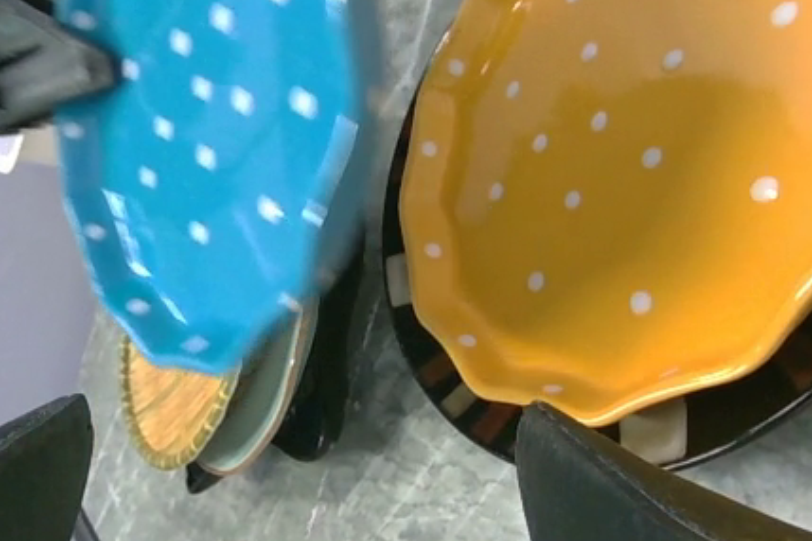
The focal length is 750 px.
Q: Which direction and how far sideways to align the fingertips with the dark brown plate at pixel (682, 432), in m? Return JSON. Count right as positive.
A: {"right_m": 0.113}
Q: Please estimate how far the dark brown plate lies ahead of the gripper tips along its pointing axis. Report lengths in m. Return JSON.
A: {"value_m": 0.037}
